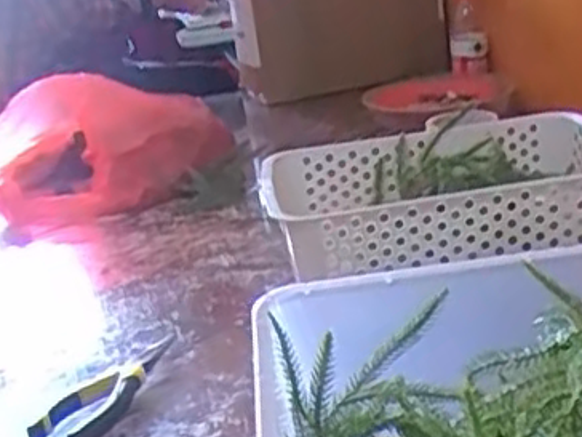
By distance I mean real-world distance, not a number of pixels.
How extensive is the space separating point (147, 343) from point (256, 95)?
106.1 centimetres

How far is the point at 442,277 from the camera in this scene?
0.500 metres

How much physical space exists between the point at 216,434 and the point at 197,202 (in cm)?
61.6

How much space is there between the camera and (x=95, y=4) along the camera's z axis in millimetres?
2233

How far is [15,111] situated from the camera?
4.273 feet

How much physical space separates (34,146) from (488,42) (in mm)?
777

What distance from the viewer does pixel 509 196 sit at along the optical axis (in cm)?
73.3

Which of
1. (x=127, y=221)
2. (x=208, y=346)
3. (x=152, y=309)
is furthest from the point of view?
(x=127, y=221)

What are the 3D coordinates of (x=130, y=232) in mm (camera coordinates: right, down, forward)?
(-197, 18, 1160)

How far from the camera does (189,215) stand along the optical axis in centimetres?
119.4

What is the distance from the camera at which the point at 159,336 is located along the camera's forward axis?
84.4 centimetres

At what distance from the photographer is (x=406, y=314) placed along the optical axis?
503 mm

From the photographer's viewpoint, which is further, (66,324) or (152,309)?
(66,324)

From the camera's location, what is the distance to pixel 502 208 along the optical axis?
28.94 inches

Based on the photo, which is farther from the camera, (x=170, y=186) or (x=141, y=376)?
(x=170, y=186)

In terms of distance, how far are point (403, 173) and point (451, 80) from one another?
30.96 inches

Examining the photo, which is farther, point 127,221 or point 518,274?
point 127,221

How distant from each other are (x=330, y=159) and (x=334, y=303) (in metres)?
0.431

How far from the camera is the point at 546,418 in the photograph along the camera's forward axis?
340 millimetres

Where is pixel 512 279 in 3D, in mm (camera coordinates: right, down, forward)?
(121, 33, 505)

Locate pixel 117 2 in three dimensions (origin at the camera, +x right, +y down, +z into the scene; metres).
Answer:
(-0.447, -0.557, 2.445)

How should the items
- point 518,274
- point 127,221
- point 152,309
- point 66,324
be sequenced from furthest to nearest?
point 66,324, point 127,221, point 152,309, point 518,274
